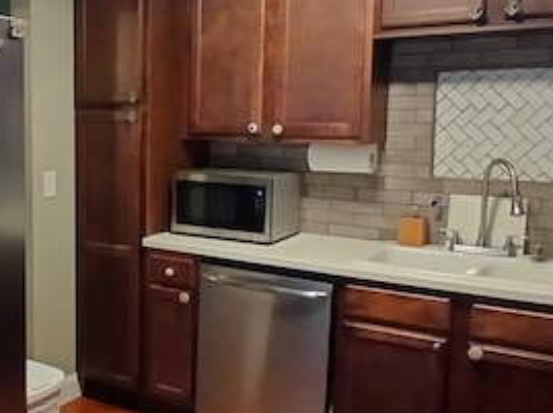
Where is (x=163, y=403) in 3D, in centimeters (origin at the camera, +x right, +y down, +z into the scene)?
(-55, 95, 330)

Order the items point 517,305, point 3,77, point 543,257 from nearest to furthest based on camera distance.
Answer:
point 3,77 → point 517,305 → point 543,257

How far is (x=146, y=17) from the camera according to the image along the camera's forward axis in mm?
3128

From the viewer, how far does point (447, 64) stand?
126 inches

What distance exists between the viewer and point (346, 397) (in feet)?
9.52

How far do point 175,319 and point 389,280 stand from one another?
1016 mm

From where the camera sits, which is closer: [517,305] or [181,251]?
[517,305]

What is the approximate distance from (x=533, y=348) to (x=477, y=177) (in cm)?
86

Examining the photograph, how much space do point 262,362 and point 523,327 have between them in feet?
3.30

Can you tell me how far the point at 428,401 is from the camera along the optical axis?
2.78 metres

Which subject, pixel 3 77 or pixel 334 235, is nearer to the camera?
pixel 3 77

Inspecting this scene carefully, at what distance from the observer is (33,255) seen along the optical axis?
3.16 m

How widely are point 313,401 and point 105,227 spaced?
4.13 ft

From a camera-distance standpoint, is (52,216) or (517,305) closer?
(517,305)

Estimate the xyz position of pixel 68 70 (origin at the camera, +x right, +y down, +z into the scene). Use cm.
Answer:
(-103, -68, 327)

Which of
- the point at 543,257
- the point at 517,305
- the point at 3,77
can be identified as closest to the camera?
the point at 3,77

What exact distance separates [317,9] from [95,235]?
1.49 metres

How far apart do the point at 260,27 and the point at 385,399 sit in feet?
5.56

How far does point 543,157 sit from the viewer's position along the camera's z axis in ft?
10.2

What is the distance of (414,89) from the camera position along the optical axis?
327 centimetres

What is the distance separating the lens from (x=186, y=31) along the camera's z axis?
3.37 metres

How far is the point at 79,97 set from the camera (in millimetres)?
3294

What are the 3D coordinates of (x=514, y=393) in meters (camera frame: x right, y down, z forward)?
(0.81, 0.65, 2.65)
